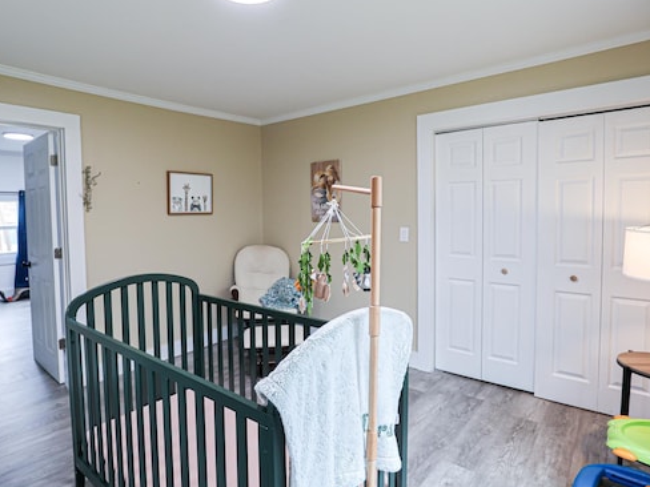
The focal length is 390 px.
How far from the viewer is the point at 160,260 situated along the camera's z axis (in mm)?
3448

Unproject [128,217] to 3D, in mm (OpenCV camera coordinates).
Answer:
(-1690, -226, 3193)

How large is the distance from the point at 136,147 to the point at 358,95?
6.51 ft

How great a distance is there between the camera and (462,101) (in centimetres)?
300

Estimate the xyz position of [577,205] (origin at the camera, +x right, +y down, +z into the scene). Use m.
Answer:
(1.64, -0.26, 2.72)

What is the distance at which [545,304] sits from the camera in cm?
289

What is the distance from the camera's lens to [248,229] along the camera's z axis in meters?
4.24

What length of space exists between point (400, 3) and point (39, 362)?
3.96m

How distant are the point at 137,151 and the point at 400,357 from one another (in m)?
2.91

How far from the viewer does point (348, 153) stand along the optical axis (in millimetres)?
3605

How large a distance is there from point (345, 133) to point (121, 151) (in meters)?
1.97

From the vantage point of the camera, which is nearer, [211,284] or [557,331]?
[557,331]

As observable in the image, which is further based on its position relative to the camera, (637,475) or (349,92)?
(349,92)

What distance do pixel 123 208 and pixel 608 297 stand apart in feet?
11.8

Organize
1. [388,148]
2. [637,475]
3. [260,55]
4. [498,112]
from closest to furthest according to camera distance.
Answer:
[637,475], [260,55], [498,112], [388,148]

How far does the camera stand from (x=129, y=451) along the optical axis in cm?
152

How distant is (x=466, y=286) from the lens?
3.21 meters

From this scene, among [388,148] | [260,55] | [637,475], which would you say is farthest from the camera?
[388,148]

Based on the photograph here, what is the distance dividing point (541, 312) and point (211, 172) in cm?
305

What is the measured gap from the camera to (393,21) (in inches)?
81.1

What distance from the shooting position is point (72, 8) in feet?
5.70

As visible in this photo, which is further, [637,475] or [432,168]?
[432,168]

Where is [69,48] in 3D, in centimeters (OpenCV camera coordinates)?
(-153, -117, 216)
